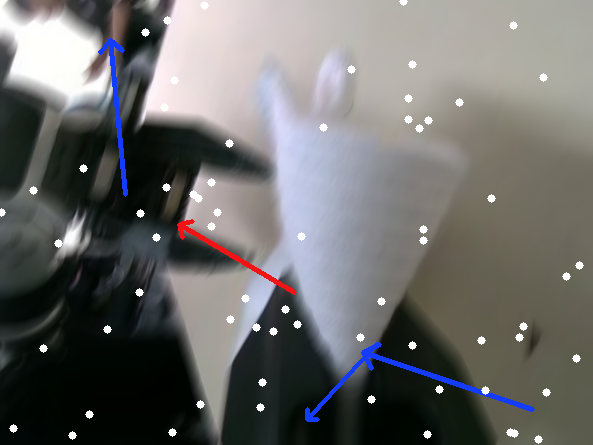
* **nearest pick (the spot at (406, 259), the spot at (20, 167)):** the spot at (406, 259)
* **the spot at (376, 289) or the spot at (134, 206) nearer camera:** the spot at (376, 289)
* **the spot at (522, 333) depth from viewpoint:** 10 cm
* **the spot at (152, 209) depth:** 20 cm
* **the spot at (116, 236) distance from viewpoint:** 19 cm
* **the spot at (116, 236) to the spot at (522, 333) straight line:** 17 cm
